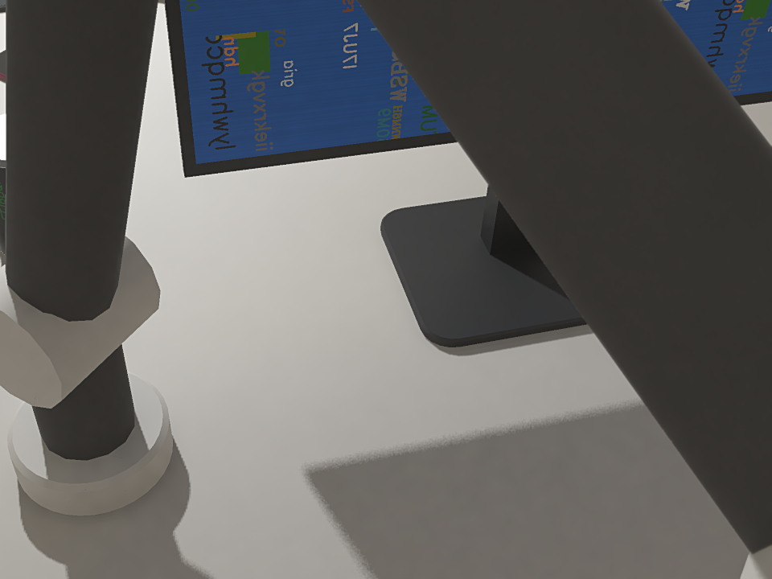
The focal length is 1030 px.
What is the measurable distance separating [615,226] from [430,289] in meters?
0.615

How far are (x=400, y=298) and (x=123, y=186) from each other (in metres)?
0.371

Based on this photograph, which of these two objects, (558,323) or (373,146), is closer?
(373,146)

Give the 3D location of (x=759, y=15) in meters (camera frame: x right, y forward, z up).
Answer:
(0.282, 0.775, 0.207)

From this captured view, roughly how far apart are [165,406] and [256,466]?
0.077 m

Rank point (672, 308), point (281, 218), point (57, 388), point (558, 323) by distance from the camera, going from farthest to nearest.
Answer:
1. point (281, 218)
2. point (558, 323)
3. point (57, 388)
4. point (672, 308)

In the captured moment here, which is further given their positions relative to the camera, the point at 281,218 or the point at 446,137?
the point at 281,218

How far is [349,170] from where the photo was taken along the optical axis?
3.222 ft

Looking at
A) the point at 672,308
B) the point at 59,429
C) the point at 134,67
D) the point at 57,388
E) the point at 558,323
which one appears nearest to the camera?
the point at 672,308

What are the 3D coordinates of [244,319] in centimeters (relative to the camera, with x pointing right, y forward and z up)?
(-11.5, 83.4, -2.5)

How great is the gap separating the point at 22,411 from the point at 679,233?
58.3cm

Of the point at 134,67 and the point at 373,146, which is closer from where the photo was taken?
the point at 134,67

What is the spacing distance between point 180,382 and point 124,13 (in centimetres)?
40.5

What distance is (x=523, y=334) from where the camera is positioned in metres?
0.833

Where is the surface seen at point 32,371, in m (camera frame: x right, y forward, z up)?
(-0.206, 0.597, -0.048)

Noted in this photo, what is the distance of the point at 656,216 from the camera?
238mm

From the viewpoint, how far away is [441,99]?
267 mm

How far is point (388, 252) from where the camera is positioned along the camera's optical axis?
89.7 centimetres

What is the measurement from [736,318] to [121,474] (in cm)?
52.7

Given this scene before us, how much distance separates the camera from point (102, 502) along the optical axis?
68.4 centimetres

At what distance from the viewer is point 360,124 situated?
74.3 centimetres

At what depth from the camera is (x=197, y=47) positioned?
665mm

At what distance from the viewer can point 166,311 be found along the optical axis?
83.7 cm
